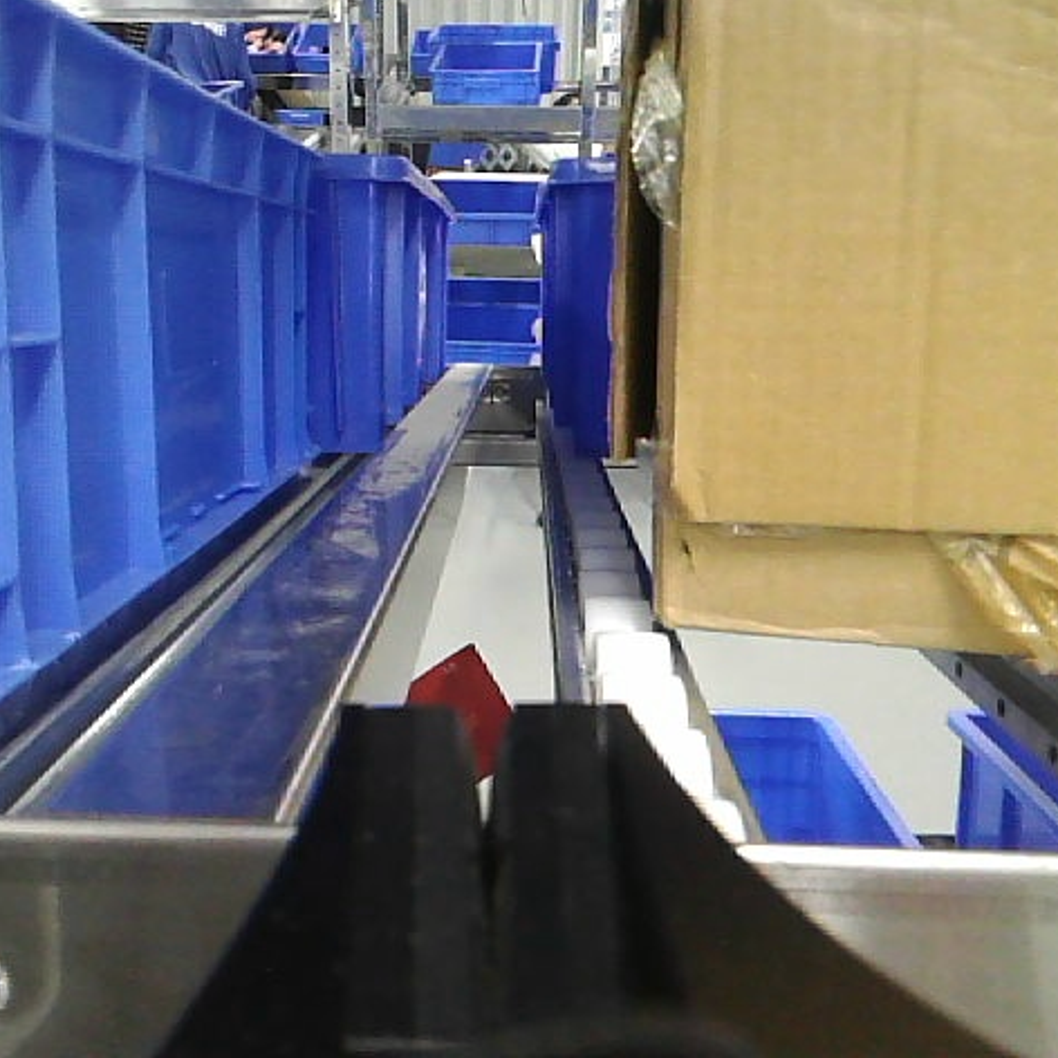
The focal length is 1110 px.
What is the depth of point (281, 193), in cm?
50.7
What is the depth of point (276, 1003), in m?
0.071
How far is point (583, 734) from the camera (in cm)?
10.5
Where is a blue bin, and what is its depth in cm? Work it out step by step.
Position in the image: (579, 196)
Endpoints: (576, 162), (576, 447)
Apparent size = 447 - 162 = 285 px
Actual size ≈ 16.2 cm
Depth = focal length × actual size / apparent size = 1110 × 16.2 / 285 = 63.1 cm
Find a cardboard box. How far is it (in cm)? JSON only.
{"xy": [926, 290], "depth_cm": 29.6}
